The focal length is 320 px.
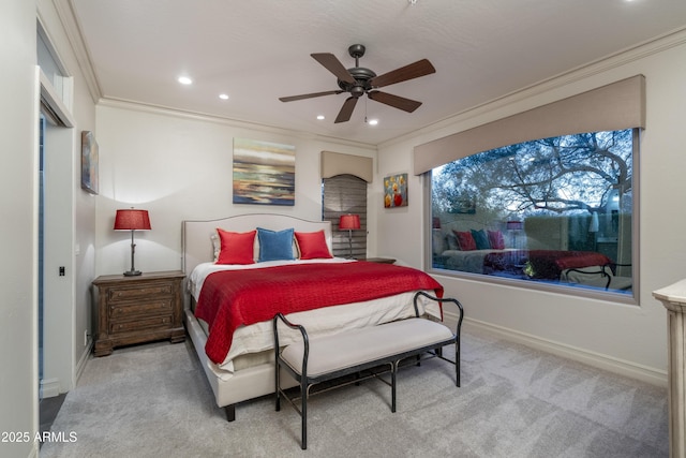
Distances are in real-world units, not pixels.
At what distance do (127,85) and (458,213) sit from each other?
4.30 m

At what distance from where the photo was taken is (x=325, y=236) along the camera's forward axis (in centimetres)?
495

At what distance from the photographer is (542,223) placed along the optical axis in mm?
3557

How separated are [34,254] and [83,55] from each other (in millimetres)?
2057

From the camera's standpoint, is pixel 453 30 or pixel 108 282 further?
pixel 108 282

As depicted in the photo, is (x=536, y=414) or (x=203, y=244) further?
(x=203, y=244)

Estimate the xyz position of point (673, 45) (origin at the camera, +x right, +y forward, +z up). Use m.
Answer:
(2.65, 2.57, 1.47)

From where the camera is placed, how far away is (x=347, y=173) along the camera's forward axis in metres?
5.46

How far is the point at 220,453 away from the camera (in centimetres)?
180

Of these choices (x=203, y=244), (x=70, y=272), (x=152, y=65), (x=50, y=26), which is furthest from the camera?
(x=203, y=244)

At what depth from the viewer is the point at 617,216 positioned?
9.74 ft

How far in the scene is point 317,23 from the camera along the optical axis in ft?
7.86

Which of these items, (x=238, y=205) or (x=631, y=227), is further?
(x=238, y=205)

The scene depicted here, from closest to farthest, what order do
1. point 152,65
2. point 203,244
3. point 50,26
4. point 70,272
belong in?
point 50,26
point 70,272
point 152,65
point 203,244

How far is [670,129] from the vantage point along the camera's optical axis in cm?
261

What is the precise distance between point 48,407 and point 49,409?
0.14 feet

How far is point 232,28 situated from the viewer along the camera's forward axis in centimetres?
247

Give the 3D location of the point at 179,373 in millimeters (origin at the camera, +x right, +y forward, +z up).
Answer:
(-1422, 2791, -1258)

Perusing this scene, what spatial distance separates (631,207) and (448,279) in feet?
7.06

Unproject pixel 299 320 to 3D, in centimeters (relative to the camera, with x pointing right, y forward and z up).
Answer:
(-32, 237, -67)

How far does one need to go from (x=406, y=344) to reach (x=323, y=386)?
0.80 metres

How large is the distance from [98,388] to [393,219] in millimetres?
4273

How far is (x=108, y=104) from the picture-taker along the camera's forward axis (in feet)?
12.4
